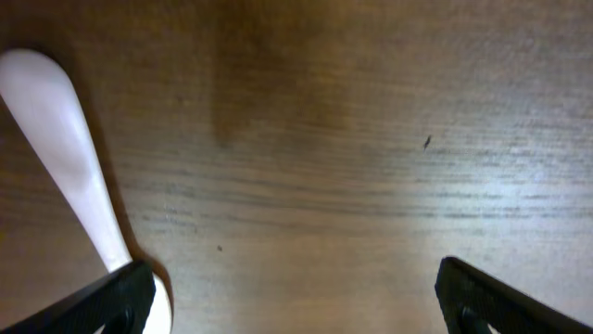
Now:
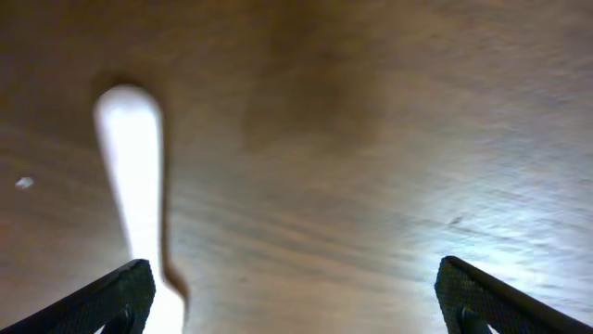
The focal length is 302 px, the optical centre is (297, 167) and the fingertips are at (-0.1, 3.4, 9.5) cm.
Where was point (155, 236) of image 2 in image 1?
[112, 221]
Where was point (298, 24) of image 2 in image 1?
out of view
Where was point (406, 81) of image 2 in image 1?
out of view
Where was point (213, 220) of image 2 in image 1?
[170, 188]
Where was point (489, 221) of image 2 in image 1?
[464, 134]
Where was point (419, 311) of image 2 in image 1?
[409, 247]
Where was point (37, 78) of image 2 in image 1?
out of view
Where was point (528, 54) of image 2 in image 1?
out of view
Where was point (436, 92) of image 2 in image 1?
out of view
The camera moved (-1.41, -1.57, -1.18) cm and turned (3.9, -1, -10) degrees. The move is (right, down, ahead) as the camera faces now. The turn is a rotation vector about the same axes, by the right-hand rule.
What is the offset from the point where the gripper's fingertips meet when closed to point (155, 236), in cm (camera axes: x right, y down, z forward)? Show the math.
Match in image 1: (112, 221)
Lens distortion: small
Without the rotation = (112, 221) rotated by (-3.9, 1, 10) degrees = (109, 209)
Shift in x = 109 - 155 = -46 px
Pixels from centre = 109 - 297 = -188 px
Depth = (focal length * move right - pixels from centre * move ahead) / shift = (302 * (-1.41) - (-188) * (-1.18)) / (-46) = (-425.82 - 221.84) / (-46) = -647.66 / (-46) = 14.1 cm
Right of the camera = (x - centre x) * depth / focal length = (155 - 297) * 14.1 / 302 = -6.6 cm
Down from the camera = (y - centre y) * depth / focal length = (236 - 167) * 14.1 / 302 = 3.2 cm
Offset = (right, down, depth) - fingertips = (-6.6, 3.2, 14.1) - (-0.1, 3.4, 9.5) = (-6.5, -0.2, 4.6) cm
Between the fingers? no
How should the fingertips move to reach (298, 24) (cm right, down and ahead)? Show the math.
Match in image 1: out of view, so can't triangulate
Estimated depth ~ 9.9 cm
Right of the camera = (x - centre x) * depth / focal length = (298 - 297) * 9.9 / 302 = 0.0 cm
Down from the camera = (y - centre y) * depth / focal length = (24 - 167) * 9.9 / 302 = -4.7 cm
Offset = (right, down, depth) - fingertips = (0.0, -4.7, 9.9) - (-0.1, 3.4, 9.5) = (0.1, -8.1, 0.4) cm
Between the fingers? no
